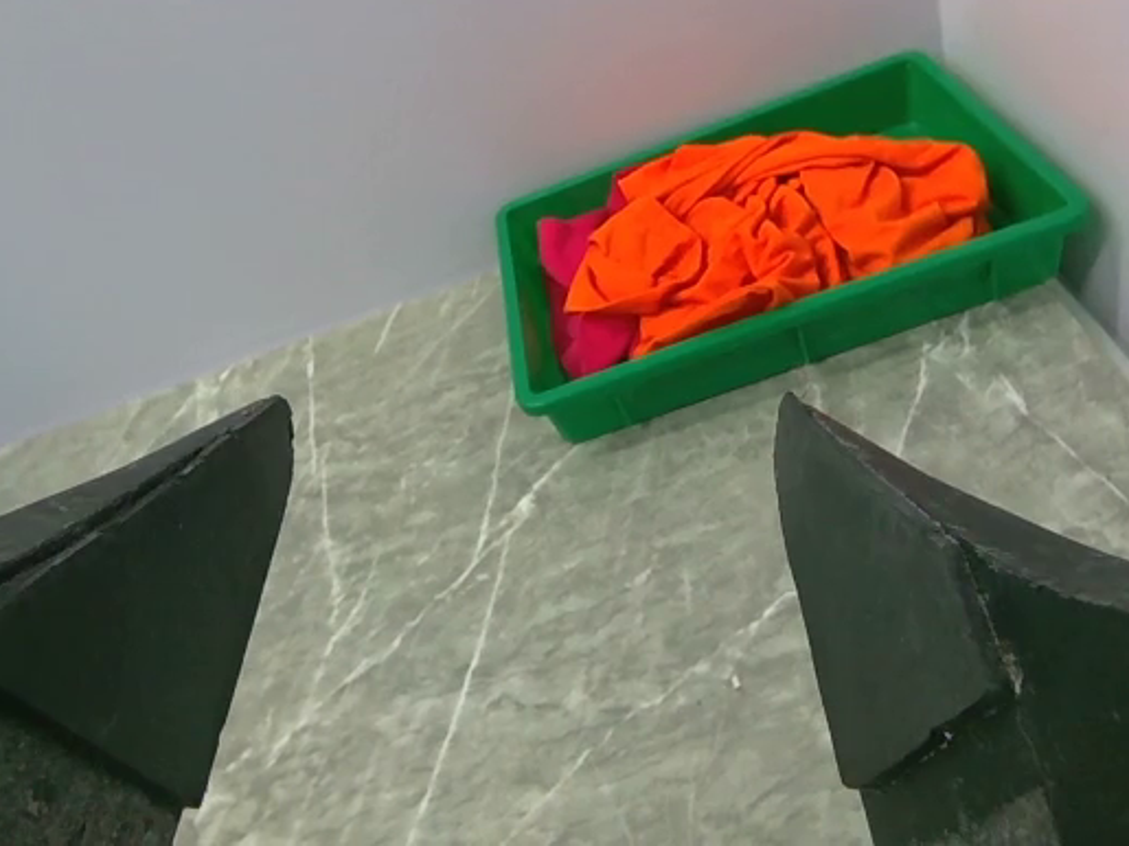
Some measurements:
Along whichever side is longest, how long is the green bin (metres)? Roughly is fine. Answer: 0.37 metres
